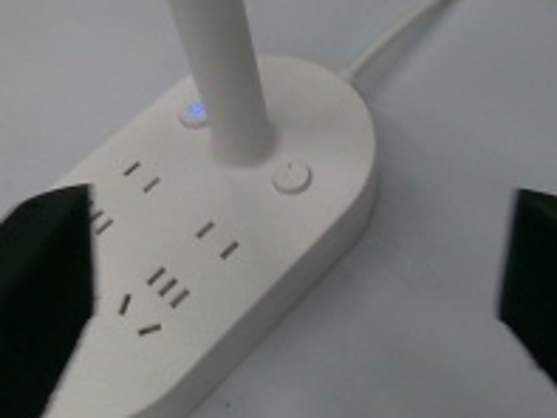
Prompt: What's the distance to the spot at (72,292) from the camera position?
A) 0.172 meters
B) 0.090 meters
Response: B

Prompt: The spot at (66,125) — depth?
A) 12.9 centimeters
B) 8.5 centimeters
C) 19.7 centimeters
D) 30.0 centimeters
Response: D

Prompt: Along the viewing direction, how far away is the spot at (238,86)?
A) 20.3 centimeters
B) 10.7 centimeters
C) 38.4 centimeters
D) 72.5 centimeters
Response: A

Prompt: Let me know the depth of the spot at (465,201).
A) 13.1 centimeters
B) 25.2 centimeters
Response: B

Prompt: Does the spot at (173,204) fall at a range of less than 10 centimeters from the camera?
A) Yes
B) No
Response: B

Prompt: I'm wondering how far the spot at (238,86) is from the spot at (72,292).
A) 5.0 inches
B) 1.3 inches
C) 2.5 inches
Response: A

